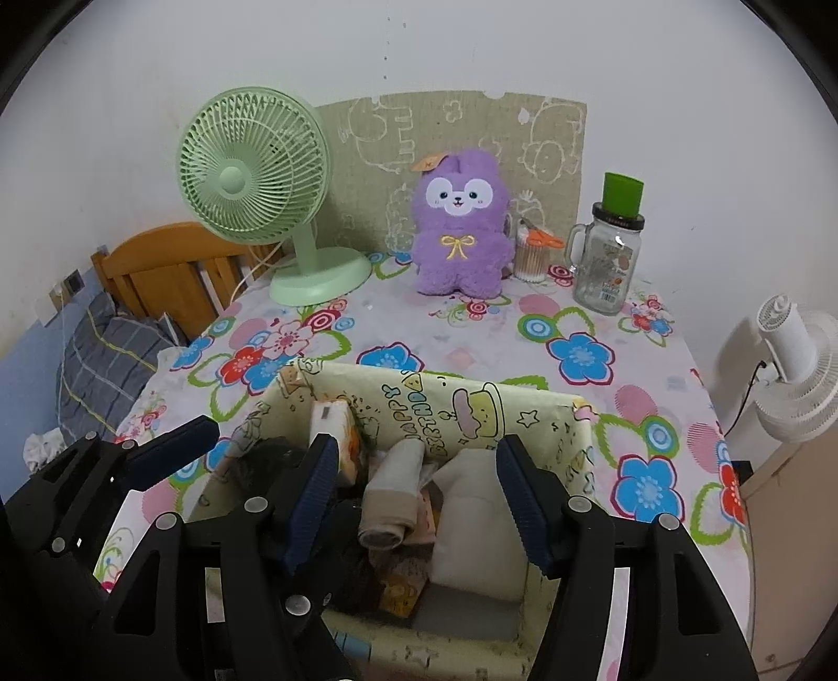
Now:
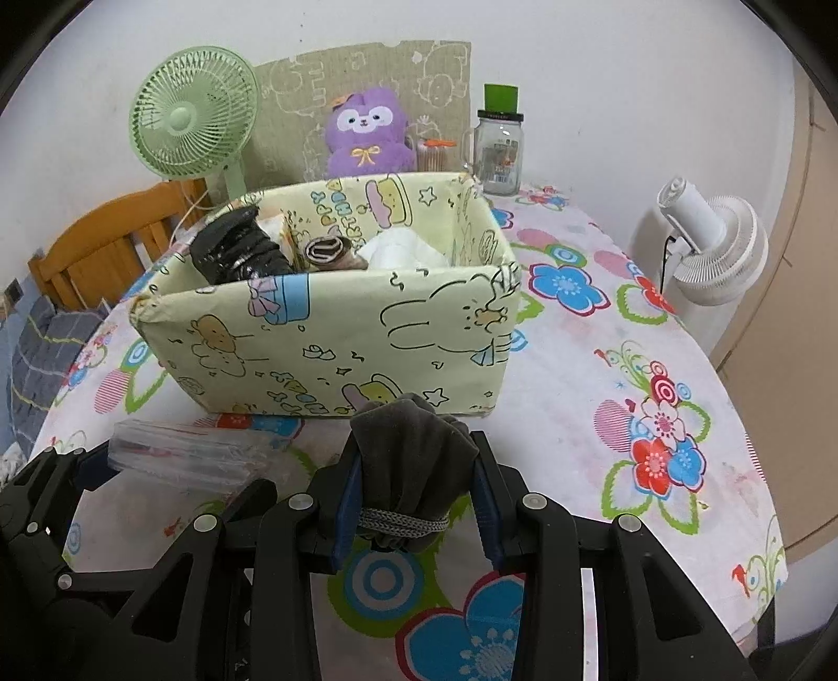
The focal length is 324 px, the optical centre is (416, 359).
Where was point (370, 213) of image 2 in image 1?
[454, 421]
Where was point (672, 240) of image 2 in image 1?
[763, 365]
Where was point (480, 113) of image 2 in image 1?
[595, 210]
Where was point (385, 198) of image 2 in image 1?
[476, 412]
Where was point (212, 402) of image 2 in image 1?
hidden
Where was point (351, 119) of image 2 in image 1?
[443, 193]
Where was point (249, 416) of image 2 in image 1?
hidden
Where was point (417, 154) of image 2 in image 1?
[516, 244]
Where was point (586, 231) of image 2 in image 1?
[686, 386]
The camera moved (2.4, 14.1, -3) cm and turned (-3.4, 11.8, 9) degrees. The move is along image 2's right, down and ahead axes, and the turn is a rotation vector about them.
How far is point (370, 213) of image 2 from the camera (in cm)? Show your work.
Match in image 1: (454, 421)
Lens distortion: too large to triangulate
Depth ≈ 23.4 cm
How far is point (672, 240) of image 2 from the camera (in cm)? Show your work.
Match in image 1: (763, 365)
Lens distortion: too large to triangulate
Depth ≈ 48.4 cm
